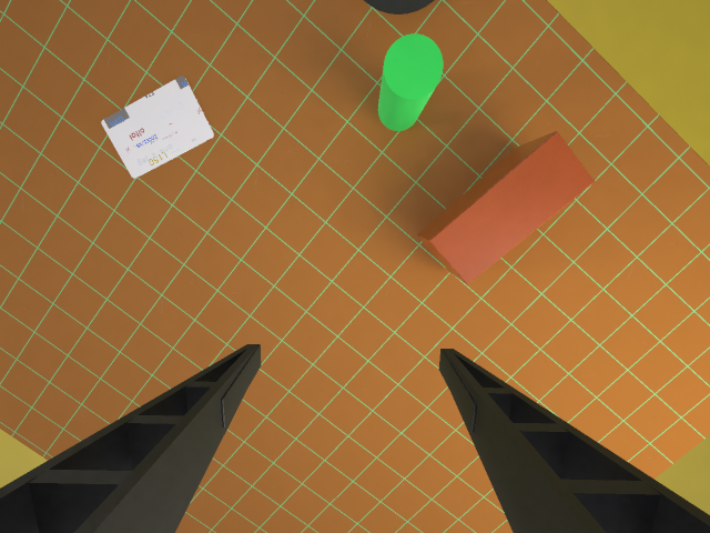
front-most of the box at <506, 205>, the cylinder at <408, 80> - the cylinder
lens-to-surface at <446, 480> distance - 32.4 centimeters
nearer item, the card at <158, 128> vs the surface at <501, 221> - the surface at <501, 221>
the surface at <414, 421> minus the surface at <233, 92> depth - 5.3 centimeters
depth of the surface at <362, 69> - 25.3 centimeters
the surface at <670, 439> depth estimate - 30.7 centimeters
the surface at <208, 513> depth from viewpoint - 34.2 centimeters
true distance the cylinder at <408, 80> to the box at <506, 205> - 10.8 centimeters
